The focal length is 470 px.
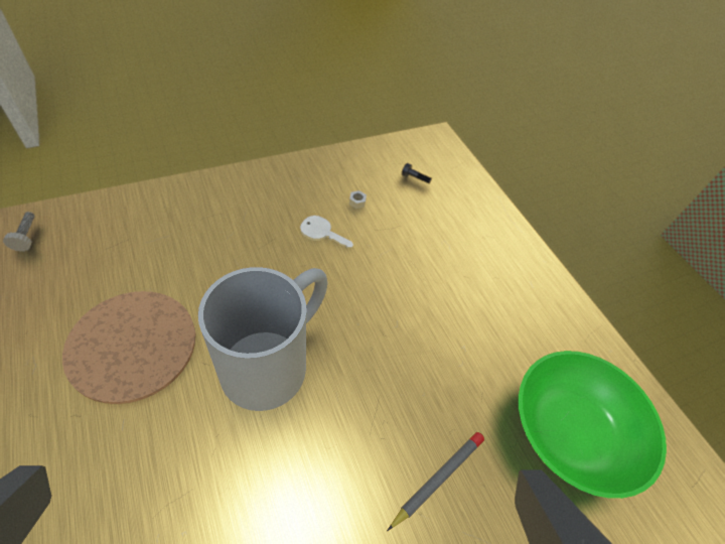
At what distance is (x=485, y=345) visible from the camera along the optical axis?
400 millimetres

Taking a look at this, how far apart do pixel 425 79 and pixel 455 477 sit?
6.383ft

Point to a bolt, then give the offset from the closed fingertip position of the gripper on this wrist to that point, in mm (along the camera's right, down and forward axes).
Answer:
(20, 237), offset (-274, -74, 299)

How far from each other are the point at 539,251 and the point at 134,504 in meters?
0.404

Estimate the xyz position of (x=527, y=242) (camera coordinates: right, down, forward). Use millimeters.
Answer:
(168, -30, 476)

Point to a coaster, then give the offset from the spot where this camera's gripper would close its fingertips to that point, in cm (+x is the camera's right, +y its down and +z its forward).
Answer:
[129,348], offset (-16.4, 1.4, 26.3)

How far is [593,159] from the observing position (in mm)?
1791

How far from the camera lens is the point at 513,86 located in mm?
2043

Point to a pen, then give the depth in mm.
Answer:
(437,479), 323 mm

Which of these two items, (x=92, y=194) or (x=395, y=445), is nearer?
(x=395, y=445)

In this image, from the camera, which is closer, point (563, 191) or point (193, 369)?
point (193, 369)

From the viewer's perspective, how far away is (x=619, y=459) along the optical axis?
345mm

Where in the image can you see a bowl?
[592,424]

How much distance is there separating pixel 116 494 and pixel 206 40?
2.110m

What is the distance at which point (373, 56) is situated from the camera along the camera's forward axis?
6.785 ft

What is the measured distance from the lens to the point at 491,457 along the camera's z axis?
0.344 m

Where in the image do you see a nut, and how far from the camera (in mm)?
(357, 196), 485 mm

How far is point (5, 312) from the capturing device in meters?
0.372

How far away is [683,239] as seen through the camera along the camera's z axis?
1.507m

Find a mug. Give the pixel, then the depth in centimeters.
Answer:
[259,325], 37.1 centimeters

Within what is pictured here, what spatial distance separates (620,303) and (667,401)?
113.0 centimetres

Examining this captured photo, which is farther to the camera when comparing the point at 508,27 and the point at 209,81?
the point at 508,27

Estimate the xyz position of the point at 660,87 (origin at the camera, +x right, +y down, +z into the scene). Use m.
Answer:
(1.381, -0.857, 2.168)
